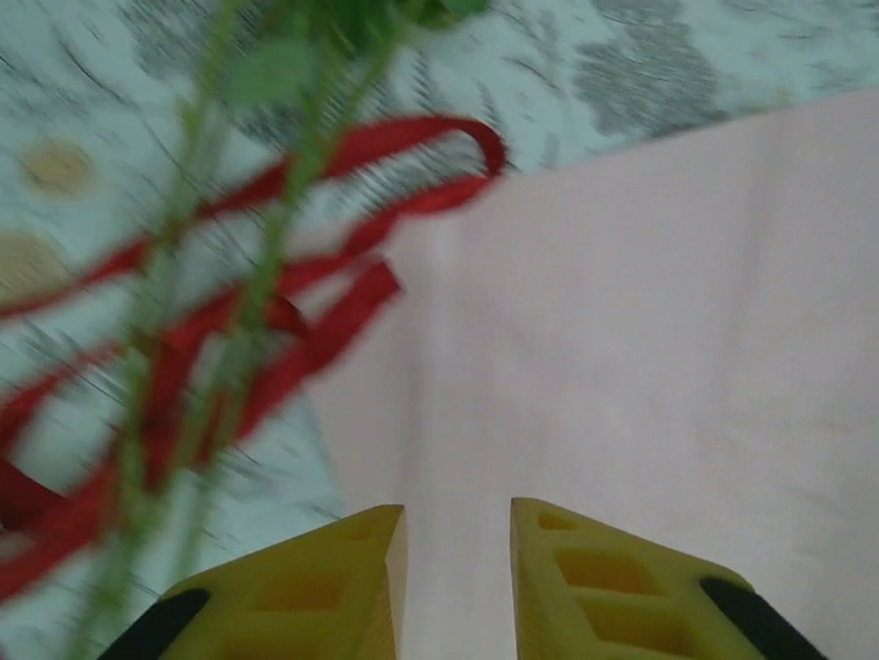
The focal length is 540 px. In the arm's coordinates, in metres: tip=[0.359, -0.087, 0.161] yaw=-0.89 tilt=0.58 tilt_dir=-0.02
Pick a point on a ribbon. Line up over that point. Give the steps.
Ribbon: pixel (62, 523)
Where the gripper would land: (318, 407)
Offset right in the picture ≈ -0.092 m
Offset up in the picture ≈ -0.035 m
Picture right, in the arm's axes = (cos(yaw), sin(yaw)) = (cos(-0.89), sin(-0.89)) = (0.629, -0.777)
Picture up, in the arm's axes = (-sin(yaw), cos(yaw)) = (0.777, 0.629)
Move = offset right * picture right + offset up * picture up = -0.092 * (0.629, -0.777) + (-0.035) * (0.777, 0.629) = (-0.085, 0.049) m
Goal = tip + move = (0.359, -0.087) + (-0.085, 0.049) = (0.274, -0.038) m
Length of the move = sqrt((-0.085)^2 + 0.049^2) = 0.098 m
Lined up before moving (within 0.02 m)? 0.098 >= 0.02, so no
